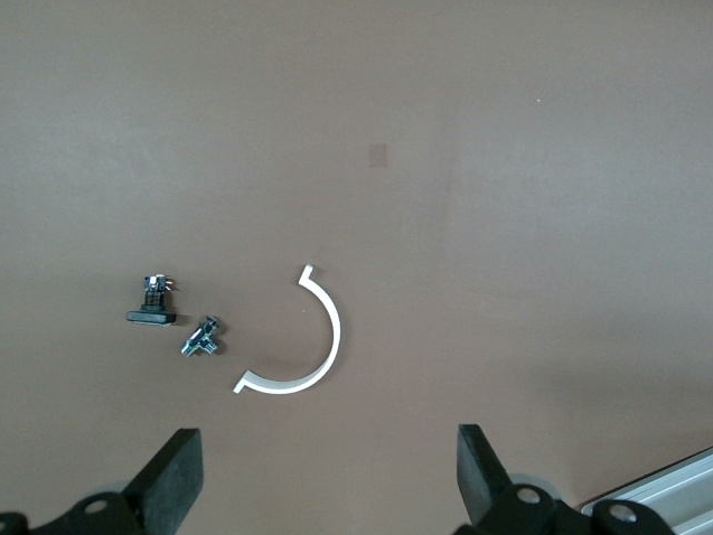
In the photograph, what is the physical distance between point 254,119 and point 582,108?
1.367 feet

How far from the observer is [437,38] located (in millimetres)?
540

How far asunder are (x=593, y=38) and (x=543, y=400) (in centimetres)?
47.2

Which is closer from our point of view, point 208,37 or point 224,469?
point 208,37

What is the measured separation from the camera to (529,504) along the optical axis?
100 millimetres

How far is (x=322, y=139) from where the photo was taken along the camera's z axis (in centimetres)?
55.3

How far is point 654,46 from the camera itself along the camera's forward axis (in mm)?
539

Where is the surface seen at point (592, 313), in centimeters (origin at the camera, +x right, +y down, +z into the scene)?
(31.6, 6.2, 57.4)

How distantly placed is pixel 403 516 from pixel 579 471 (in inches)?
10.02

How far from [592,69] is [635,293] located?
29.5cm

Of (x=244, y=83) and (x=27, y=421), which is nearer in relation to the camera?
(x=244, y=83)

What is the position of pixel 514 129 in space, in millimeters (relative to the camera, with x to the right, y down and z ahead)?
(201, -176, 550)

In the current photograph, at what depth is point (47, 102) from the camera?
550 mm

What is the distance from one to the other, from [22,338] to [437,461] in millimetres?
589

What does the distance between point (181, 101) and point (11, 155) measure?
0.231 meters

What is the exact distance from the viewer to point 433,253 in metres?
0.568

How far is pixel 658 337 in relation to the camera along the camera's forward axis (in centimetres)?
57.7

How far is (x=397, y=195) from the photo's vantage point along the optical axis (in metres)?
0.560

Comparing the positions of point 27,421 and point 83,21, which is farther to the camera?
point 27,421

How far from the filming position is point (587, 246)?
0.565 meters

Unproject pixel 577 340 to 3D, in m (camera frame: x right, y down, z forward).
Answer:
(0.297, 0.099, 0.578)
